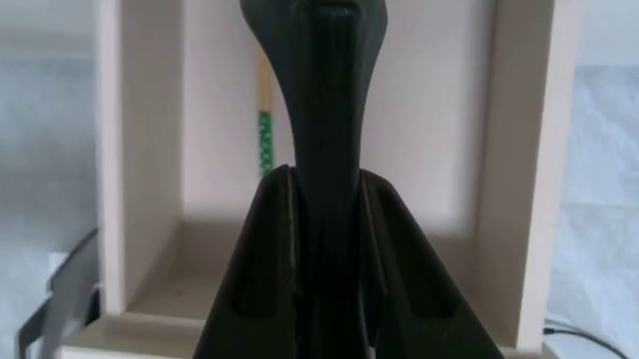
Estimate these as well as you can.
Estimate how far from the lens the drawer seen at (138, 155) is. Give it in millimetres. I'd say 397 mm.
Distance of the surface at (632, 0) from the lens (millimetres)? It's about 426 mm away.
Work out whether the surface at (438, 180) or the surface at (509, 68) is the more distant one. The surface at (438, 180) is further away.
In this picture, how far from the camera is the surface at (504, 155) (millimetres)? It's 394 mm away.
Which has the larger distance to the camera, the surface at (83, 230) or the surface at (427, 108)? The more distant is the surface at (83, 230).
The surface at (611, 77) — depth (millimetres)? It's roughly 798 mm from the lens.
